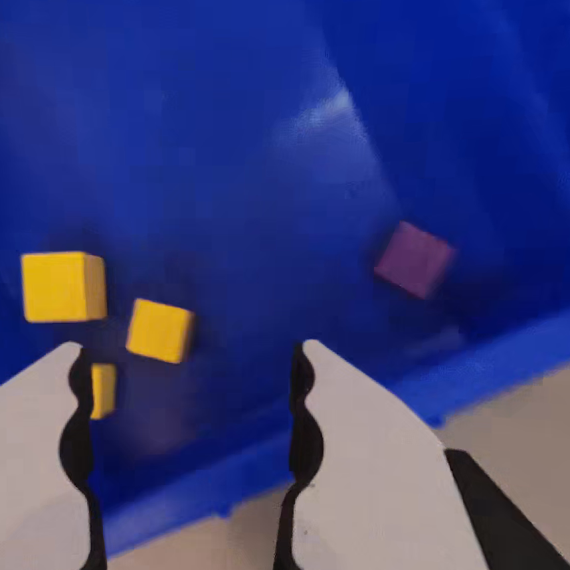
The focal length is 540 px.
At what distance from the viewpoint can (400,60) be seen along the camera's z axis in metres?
0.227

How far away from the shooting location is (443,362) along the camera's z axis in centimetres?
17.3

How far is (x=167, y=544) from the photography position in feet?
0.696

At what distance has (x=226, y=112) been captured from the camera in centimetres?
22.6

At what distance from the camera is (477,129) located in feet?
0.671

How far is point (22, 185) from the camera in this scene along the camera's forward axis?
22.3cm
